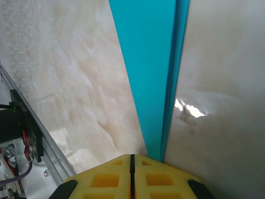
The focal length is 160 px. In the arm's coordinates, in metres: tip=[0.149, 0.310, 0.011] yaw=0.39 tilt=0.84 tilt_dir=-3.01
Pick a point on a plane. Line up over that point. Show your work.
Plane: at (149, 70)
Spot straight below the gripper: (138, 160)
Gap right in the picture ≈ 0.009 m
Gap up in the picture ≈ 0.053 m
Picture right, in the arm's axes = (cos(yaw), sin(yaw)) = (cos(0.39), sin(0.39)) = (0.925, 0.380)
Picture up, in the arm's axes = (-sin(yaw), cos(yaw)) = (-0.380, 0.925)
Move = gap right × picture right + gap up × picture up = 0.009 × (0.925, 0.380) + 0.053 × (-0.380, 0.925) = (-0.012, 0.052) m
Target = tip + move = (0.149, 0.310) + (-0.012, 0.052) = (0.137, 0.362) m
Length of the move = √((-0.012)² + 0.052²) = 0.053 m
Already lined up (within 0.02 m)? 0.053 ≥ 0.02, so no
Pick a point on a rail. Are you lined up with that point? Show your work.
Rail: at (46, 134)
Spot straight below the gripper: (138, 160)
Gap right in the picture ≈ -0.197 m
Gap up in the picture ≈ -0.054 m (as if seen from straight overhead; perspective puts the point's pixel above the landing spot)
Picture right, in the arm's axes = (cos(yaw), sin(yaw)) = (cos(0.39), sin(0.39)) = (0.925, 0.380)
Picture up, in the arm's axes = (-sin(yaw), cos(yaw)) = (-0.380, 0.925)
Move = gap right × picture right + gap up × picture up = -0.197 × (0.925, 0.380) + (-0.054) × (-0.380, 0.925) = (-0.162, -0.125) m
Target = tip + move = (0.149, 0.310) + (-0.162, -0.125) = (-0.013, 0.185) m
Length of the move = √((-0.162)² + (-0.125)²) = 0.205 m
Lined up (within 0.02 m)? 0.205 ≥ 0.02, so no
